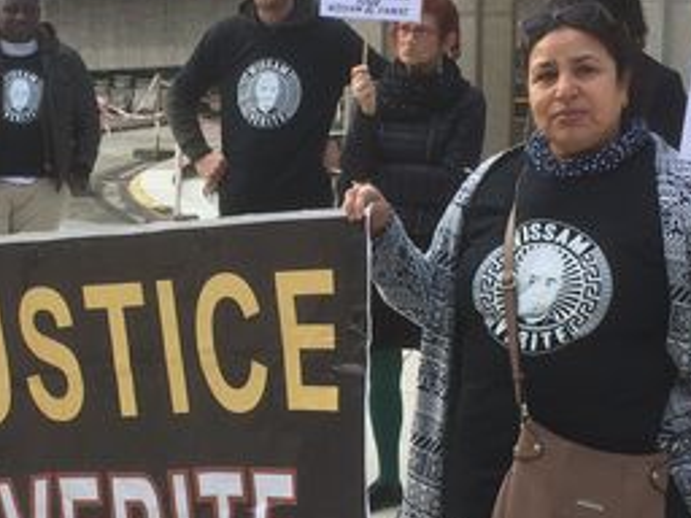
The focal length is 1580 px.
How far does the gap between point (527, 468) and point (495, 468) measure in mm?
145

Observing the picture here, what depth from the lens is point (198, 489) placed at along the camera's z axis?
3062 mm

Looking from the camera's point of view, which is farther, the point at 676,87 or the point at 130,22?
the point at 130,22

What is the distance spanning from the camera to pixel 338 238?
2.99 metres

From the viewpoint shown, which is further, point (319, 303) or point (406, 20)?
point (406, 20)

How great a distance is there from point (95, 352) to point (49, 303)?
139mm

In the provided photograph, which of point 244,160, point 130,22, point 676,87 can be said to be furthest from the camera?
point 130,22

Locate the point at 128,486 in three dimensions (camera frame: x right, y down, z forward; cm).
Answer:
(-43, 46, 311)

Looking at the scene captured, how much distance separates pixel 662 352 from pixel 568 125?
45 cm

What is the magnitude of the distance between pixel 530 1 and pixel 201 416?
23956 millimetres

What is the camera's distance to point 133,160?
22.9 metres

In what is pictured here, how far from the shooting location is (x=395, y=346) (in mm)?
5814

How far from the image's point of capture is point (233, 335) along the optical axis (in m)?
3.04

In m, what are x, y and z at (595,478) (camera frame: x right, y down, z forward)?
(0.45, 0.40, 2.91)

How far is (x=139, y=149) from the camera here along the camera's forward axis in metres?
24.0

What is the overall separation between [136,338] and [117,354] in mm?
53

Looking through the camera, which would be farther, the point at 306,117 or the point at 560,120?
the point at 306,117

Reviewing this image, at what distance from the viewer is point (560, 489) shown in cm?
291

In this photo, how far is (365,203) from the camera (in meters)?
2.98

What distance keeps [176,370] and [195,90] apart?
322 centimetres

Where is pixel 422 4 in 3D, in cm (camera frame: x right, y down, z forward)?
(26, -88, 555)

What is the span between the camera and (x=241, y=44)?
19.8 feet

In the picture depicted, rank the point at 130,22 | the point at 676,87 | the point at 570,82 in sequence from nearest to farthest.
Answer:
1. the point at 570,82
2. the point at 676,87
3. the point at 130,22
